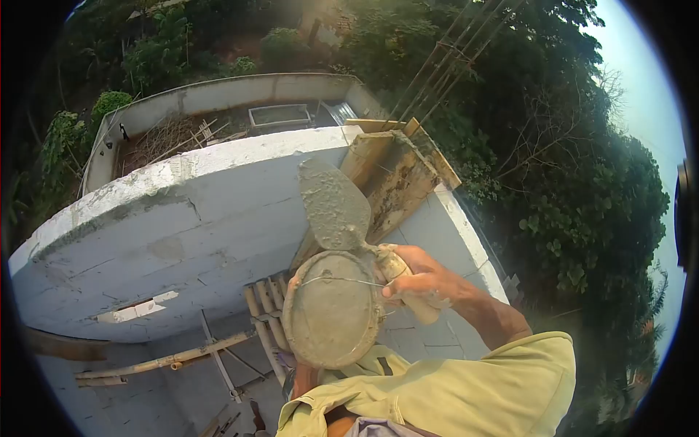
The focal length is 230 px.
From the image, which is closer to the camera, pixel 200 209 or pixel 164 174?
pixel 164 174

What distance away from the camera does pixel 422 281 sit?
0.238 meters

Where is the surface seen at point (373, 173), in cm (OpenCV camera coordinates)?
(7.0, -13.1, 66.4)

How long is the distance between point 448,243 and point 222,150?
0.593 m

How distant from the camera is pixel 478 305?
0.864 ft

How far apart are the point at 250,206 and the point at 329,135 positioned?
0.280 meters

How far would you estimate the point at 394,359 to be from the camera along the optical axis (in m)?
0.539

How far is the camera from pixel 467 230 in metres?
0.544

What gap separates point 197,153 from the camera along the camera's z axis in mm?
361

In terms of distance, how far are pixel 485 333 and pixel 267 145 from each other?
558 mm

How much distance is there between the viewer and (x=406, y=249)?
28.1 centimetres

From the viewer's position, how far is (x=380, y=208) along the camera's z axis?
72.6cm

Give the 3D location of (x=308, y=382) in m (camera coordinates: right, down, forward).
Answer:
(-0.103, 0.406, 0.436)

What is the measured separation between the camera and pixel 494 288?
0.493 m

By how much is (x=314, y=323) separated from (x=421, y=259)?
0.268m

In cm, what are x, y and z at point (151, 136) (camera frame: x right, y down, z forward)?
(-668.8, -269.7, 492.5)

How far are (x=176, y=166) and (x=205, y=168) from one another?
6.7cm

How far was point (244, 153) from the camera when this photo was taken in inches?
15.93

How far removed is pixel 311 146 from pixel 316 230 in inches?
11.00
